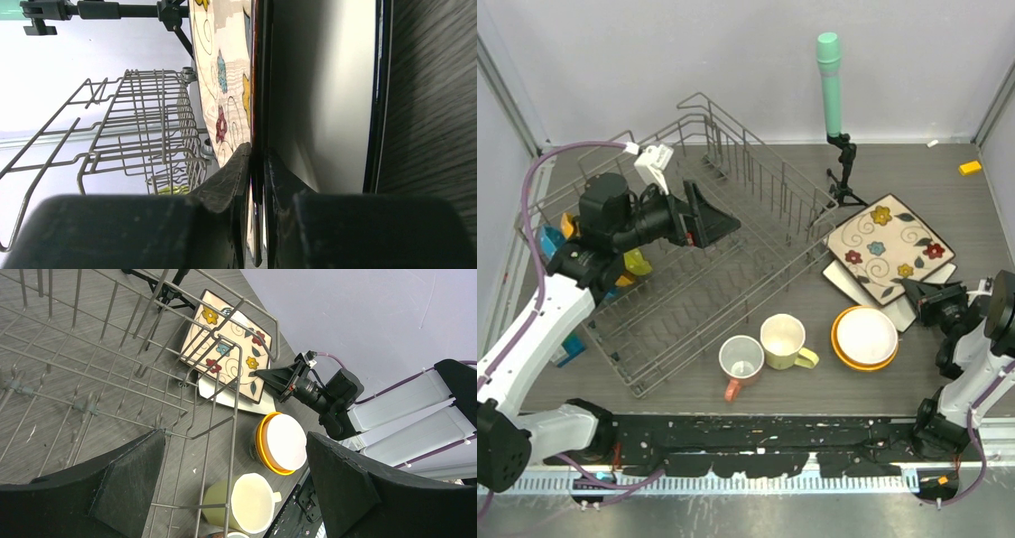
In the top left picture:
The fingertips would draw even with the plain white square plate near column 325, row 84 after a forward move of 0.9 cm.
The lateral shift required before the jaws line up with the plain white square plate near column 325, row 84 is 3.2 cm right.
